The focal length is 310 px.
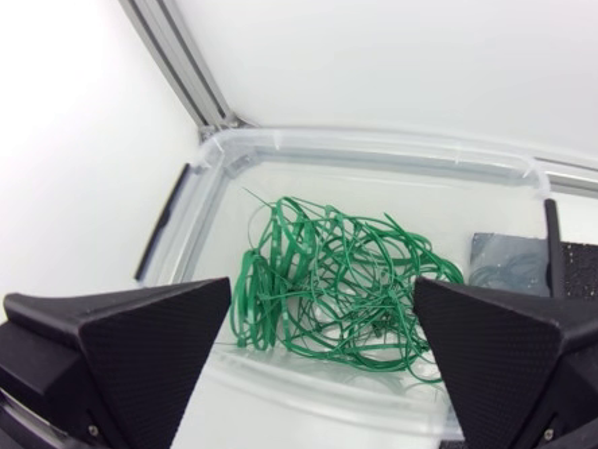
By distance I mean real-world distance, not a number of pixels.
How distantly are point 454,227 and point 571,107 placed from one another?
223mm

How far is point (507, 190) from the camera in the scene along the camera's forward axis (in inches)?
7.81

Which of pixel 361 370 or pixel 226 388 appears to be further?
pixel 226 388

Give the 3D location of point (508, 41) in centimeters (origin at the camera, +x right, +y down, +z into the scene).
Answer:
(20.9, -18.3, 21.2)

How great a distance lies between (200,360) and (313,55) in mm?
337

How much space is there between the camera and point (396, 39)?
0.874 ft

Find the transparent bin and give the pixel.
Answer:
[361, 143]

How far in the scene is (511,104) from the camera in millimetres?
279

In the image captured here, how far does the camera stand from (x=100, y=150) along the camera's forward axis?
27.3 centimetres

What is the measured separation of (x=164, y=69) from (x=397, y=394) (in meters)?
0.468

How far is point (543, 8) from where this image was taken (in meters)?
0.161

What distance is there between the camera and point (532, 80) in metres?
0.236

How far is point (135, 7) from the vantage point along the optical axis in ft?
0.793

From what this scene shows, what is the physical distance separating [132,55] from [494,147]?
0.478 meters

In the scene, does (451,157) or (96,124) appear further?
(96,124)

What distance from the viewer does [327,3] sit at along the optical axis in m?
0.250

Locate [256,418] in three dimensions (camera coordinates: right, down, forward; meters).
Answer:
(-0.053, 0.226, 0.302)

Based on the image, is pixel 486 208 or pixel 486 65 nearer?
pixel 486 65
